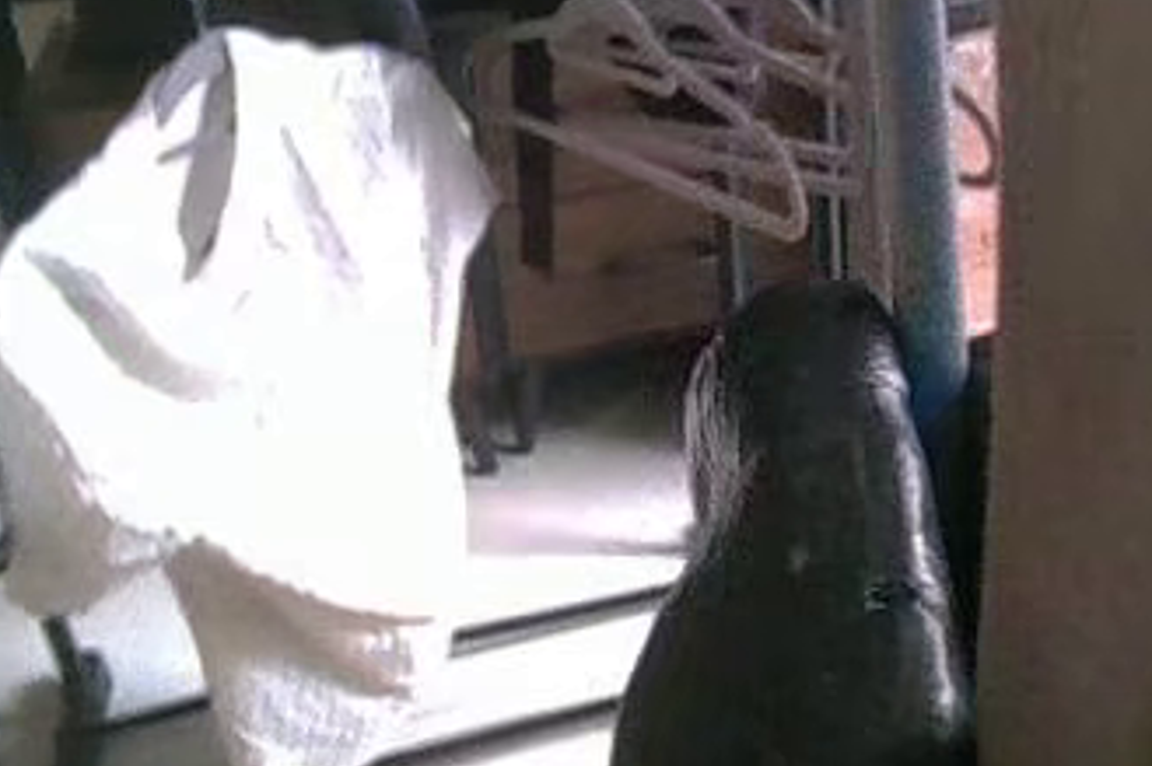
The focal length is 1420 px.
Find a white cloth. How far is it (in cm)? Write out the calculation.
Location: (229, 306)
Edge pixels: (206, 672), (258, 37)
Size in pixels = √((258 − 206)² + (672 − 37)²) = 637 px
Real size ≈ 40.1 cm
Distance = focal length × real size ÷ size in pixels = 1420 × 40.1 ÷ 637 = 89.4 cm
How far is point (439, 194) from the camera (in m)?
0.956
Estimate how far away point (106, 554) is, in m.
0.798
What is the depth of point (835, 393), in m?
0.078
